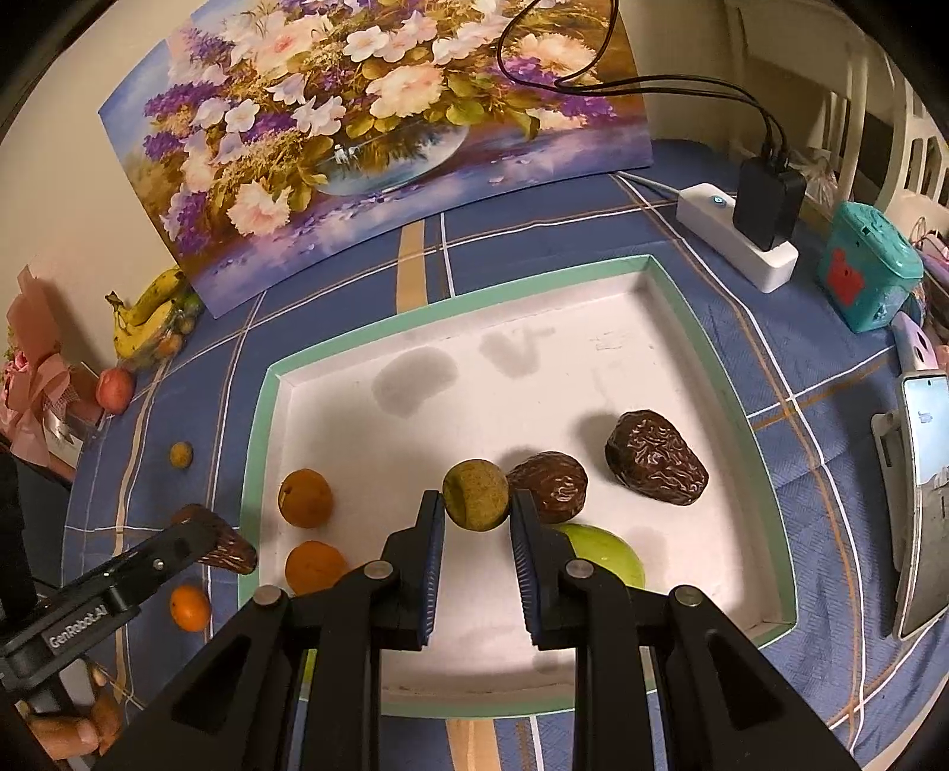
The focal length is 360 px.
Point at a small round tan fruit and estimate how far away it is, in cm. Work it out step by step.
Location: (475, 486)
Edges: (475, 459), (475, 531)
Size in the image = 531 − 459 = 72 px
True size ≈ 2.4 cm
Distance = focal length × true size / size in the image = 360 × 2.4 / 72 = 12.0 cm
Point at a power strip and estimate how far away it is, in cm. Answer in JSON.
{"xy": [706, 210], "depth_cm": 22.2}
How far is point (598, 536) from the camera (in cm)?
13.5
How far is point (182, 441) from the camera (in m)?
0.296
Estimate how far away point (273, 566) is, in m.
0.200
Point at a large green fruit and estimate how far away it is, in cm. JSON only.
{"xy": [594, 544], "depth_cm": 13.2}
